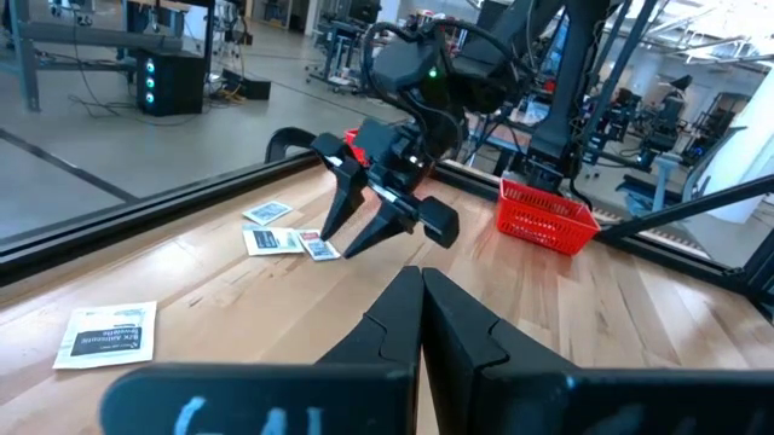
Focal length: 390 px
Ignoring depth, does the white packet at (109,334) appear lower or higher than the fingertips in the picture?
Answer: lower
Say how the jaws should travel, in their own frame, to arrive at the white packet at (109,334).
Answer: 0.200 m left, 0.105 m down, 0.122 m forward
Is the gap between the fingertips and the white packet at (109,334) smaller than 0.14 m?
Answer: no
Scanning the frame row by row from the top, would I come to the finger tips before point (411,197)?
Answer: no
